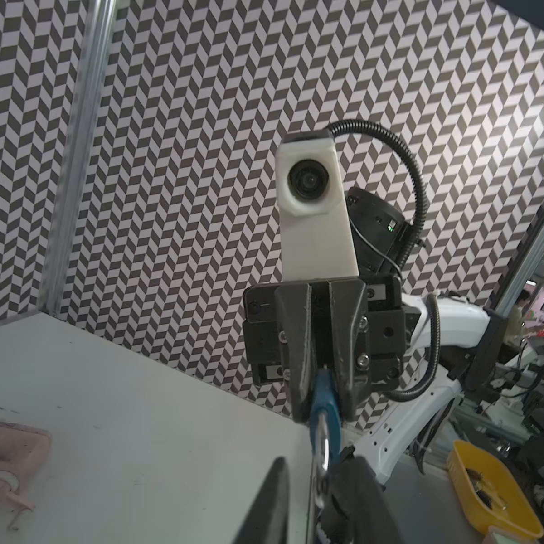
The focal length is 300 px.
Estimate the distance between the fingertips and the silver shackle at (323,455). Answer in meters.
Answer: 0.006 meters.
